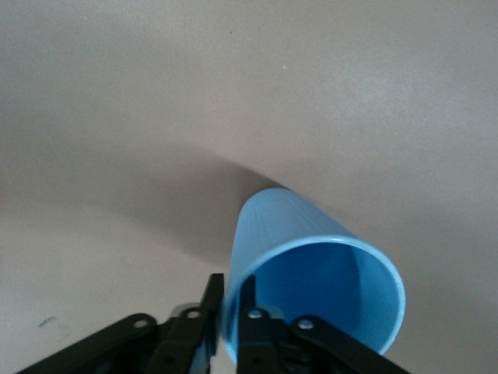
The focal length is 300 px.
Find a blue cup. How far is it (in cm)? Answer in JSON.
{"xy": [312, 268], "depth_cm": 20.4}
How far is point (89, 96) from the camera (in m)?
0.196
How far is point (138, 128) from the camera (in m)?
0.203
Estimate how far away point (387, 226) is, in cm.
22.9
